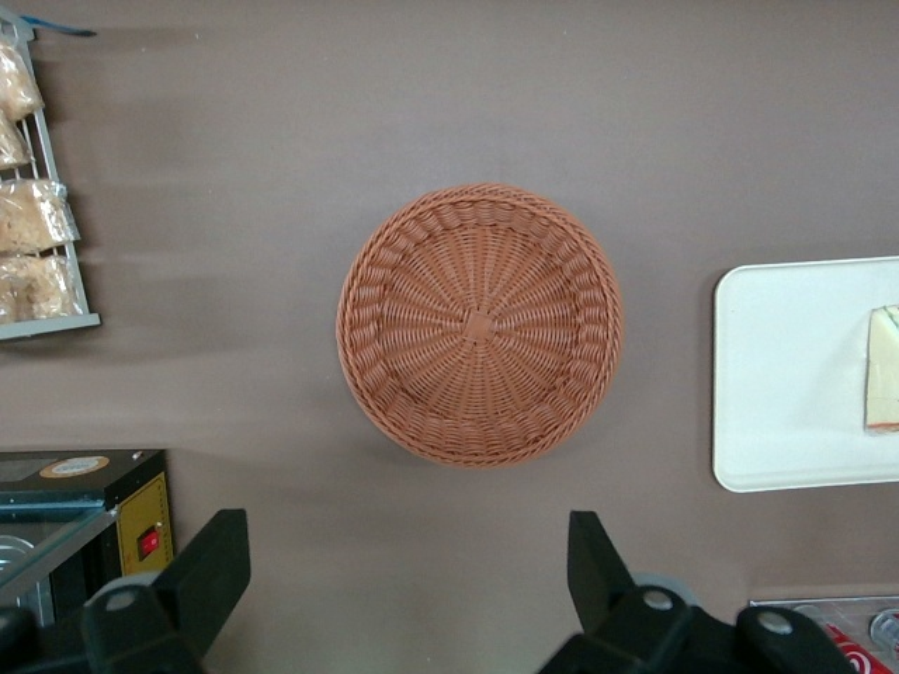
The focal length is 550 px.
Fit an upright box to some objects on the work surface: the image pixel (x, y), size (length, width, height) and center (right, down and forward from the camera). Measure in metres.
1. round wicker basket: [479, 325], [0.285, 0.284, 0.059], [0.031, -0.010, 0.586] m

